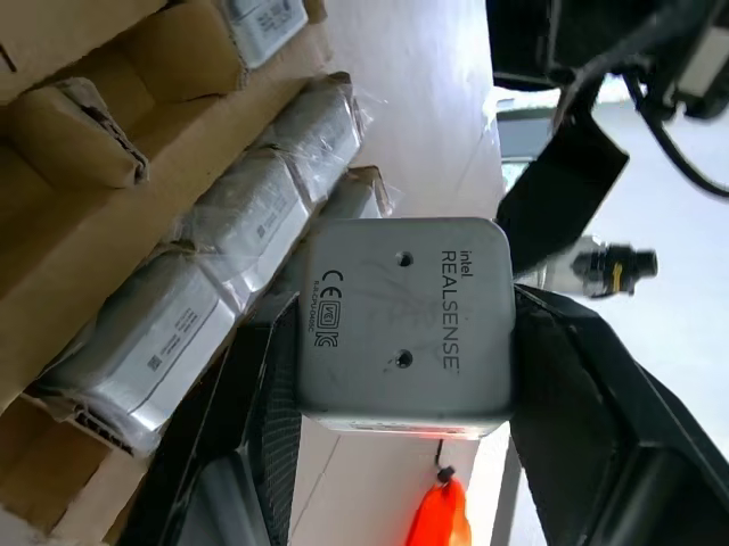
how far away is the surface at (178, 167) from the camera in this shot
a: 6.1 cm
b: 12.8 cm
Answer: b: 12.8 cm
how far away is the surface at (443, 410) from the camera in this shot
a: 8.2 cm
b: 16.9 cm
Answer: a: 8.2 cm
how far away is the surface at (424, 243) from the camera in this shot
a: 5.5 cm
b: 9.4 cm
c: 16.1 cm
d: 3.2 cm
Answer: b: 9.4 cm
how far away is the surface at (629, 48) from the camera in this shot
a: 6.8 cm
b: 9.8 cm
Answer: b: 9.8 cm
how far away is the surface at (299, 174) from the camera in this shot
a: 16.5 cm
b: 40.1 cm
c: 25.7 cm
d: 62.6 cm
Answer: a: 16.5 cm
